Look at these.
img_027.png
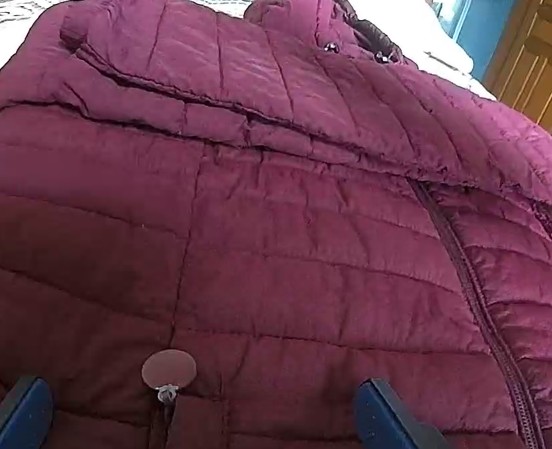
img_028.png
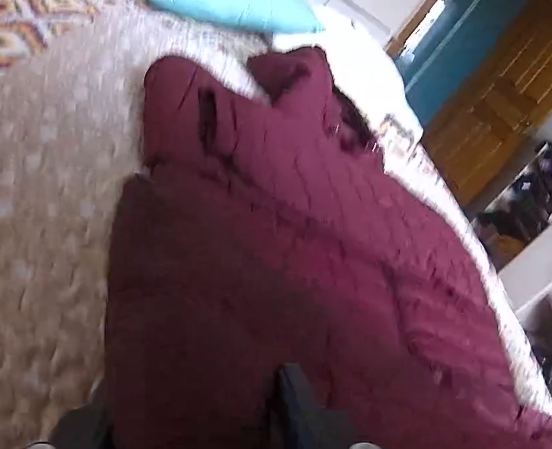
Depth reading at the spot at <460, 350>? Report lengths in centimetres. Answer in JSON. {"value_cm": 38.7}
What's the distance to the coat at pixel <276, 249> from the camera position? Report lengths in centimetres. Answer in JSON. {"value_cm": 31.6}
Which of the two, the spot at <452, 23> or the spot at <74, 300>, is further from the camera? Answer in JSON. {"value": "spot at <452, 23>"}
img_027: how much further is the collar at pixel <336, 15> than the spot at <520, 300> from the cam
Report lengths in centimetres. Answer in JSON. {"value_cm": 29.2}
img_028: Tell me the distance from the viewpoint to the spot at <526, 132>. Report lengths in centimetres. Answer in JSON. {"value_cm": 248.6}
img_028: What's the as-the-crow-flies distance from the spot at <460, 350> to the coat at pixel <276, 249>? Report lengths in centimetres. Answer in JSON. {"value_cm": 23.5}
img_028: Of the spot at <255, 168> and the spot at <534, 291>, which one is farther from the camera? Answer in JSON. {"value": "spot at <534, 291>"}
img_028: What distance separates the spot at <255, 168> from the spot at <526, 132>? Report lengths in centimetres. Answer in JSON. {"value_cm": 289.0}
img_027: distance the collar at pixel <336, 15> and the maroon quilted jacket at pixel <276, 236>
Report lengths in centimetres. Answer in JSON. {"value_cm": 42.8}
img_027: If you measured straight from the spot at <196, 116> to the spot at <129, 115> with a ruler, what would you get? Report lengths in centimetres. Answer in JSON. {"value_cm": 3.5}
